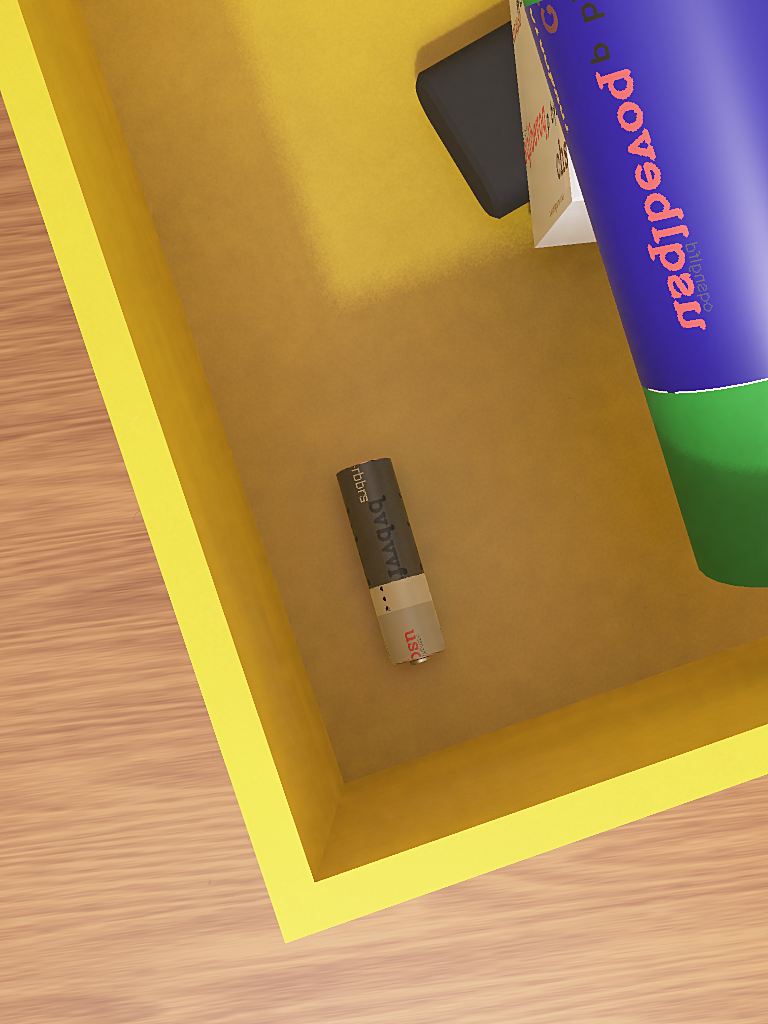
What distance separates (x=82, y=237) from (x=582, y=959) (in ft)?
0.79

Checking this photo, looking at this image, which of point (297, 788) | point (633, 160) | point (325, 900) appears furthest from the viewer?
point (633, 160)

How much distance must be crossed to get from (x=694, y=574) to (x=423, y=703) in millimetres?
76

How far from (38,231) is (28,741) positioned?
131 mm

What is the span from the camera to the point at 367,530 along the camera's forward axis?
393 mm

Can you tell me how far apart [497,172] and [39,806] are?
0.20m

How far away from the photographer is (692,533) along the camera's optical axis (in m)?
0.32

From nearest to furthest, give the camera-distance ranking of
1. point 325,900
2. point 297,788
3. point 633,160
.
point 325,900 < point 297,788 < point 633,160

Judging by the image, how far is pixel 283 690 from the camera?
0.30 m

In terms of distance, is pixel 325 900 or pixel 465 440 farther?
pixel 465 440

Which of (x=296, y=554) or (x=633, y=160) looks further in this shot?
(x=296, y=554)

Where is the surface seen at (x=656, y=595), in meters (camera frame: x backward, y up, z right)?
(-0.405, -0.021, 0.069)

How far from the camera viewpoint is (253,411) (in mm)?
409

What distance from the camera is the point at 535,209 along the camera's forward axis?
1.263 feet

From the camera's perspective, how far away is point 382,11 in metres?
0.42

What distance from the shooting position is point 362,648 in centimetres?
40.4

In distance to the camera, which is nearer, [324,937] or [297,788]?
[297,788]

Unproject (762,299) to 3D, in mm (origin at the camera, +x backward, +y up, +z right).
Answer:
(-282, 37, 66)

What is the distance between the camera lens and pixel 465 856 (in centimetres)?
23.5

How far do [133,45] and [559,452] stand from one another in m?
0.15

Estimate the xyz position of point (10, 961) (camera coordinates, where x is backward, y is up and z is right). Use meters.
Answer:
(-0.401, -0.112, -0.093)

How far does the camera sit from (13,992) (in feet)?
1.31

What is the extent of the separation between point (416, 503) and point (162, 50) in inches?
5.33
